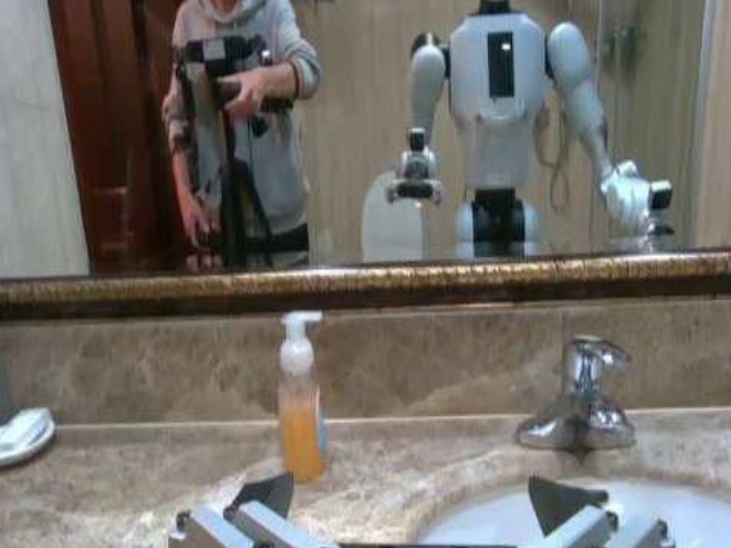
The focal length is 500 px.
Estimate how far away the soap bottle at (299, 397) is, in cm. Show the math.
Actual size: about 4.9 cm
Opposite edges: (278, 398), (318, 397)
Size in the image = sqrt((318 - 278)^2 + (398 - 397)^2) = 40 px
Distance = focal length * actual size / size in the image = 500 * 4.9 / 40 = 61.2 cm
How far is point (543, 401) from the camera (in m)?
0.714
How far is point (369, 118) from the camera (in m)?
2.968
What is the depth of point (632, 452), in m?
0.633
